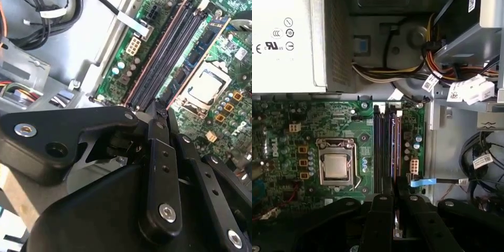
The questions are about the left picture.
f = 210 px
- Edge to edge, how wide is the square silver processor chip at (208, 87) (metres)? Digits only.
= 0.035
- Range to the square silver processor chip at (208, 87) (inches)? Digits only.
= 10.5
